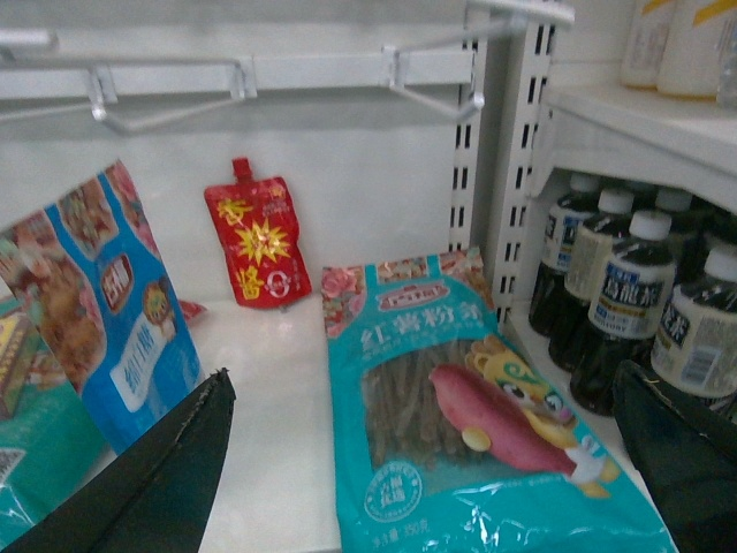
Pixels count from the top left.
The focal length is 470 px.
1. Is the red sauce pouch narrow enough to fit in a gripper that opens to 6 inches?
yes
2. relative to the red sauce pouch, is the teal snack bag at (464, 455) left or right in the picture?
right
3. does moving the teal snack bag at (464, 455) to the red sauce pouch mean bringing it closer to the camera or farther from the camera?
farther
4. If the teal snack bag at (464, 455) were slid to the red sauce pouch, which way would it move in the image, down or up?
up
